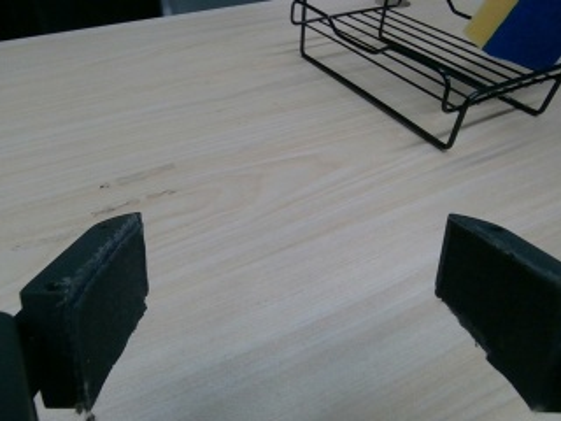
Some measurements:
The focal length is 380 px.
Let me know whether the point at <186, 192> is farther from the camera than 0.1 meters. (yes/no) Yes
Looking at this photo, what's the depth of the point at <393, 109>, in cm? 32 centimeters
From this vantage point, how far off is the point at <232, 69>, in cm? 38 centimeters
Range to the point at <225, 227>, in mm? 226 millimeters
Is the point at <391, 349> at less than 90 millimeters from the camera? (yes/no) No
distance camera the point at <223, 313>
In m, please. 0.19 meters
